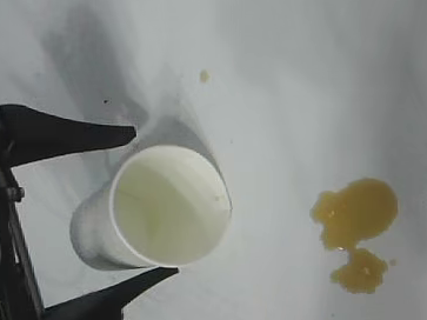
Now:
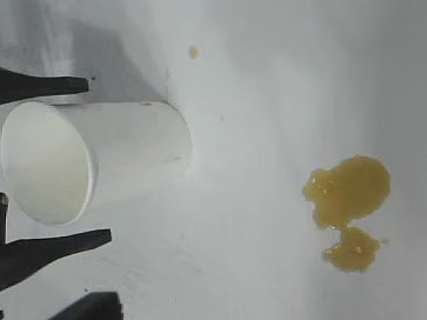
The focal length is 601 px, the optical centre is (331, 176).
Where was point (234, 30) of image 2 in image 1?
[244, 55]
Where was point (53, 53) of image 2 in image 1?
[68, 77]
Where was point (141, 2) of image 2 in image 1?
[154, 28]
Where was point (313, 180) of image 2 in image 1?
[321, 202]
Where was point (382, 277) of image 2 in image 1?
[390, 298]
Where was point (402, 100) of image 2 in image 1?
[409, 123]
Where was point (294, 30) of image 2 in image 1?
[302, 54]
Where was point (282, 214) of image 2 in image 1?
[291, 236]
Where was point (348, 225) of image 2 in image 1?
[356, 246]
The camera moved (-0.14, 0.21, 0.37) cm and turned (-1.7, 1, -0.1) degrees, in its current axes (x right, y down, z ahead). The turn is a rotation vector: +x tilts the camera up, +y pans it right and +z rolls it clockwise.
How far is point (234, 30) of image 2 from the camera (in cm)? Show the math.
In image 1: (244, 55)
Lens distortion: small
Without the rotation = (244, 55) rotated by (1.7, -1, 0.1) degrees = (233, 36)
Disparity in y = 36 - 30 = 6 px, too small to triangulate
Estimated depth ~ 33.2 cm
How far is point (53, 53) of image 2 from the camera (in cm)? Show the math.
In image 1: (68, 77)
Lens distortion: small
Without the rotation = (68, 77) rotated by (1.7, -1, 0.1) degrees = (54, 57)
Disparity in y = 57 - 53 = 4 px, too small to triangulate
Estimated depth ~ 41.6 cm
